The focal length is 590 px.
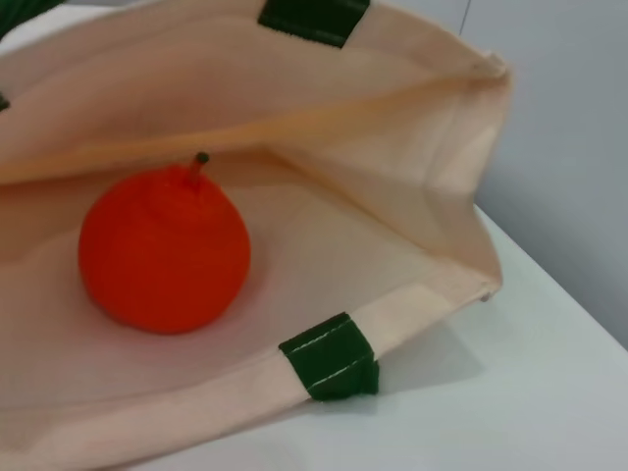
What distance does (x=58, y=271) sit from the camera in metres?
0.32

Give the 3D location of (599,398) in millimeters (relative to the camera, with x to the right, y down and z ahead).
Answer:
(143, 83, 308)

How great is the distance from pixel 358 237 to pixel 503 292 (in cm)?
9.6

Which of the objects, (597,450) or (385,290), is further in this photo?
(385,290)

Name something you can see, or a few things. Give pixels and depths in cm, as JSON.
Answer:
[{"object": "white handbag", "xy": [432, 118], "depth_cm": 32.8}, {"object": "orange", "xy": [164, 250], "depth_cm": 28.1}]

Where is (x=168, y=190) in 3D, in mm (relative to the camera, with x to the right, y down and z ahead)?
(-73, -22, 284)

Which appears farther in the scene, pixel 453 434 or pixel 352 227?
pixel 352 227

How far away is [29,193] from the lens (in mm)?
369

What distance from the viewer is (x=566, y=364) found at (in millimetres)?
326

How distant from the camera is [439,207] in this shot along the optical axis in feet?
1.10

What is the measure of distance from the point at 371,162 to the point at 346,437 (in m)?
0.17

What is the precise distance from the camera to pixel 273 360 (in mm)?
291

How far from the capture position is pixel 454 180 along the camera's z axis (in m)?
0.32

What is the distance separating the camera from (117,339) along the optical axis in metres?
0.29

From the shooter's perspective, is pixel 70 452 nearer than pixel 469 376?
Yes

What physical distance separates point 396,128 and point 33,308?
21.7 cm

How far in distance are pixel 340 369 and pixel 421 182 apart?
11.7 cm

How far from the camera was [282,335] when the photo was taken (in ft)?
1.01
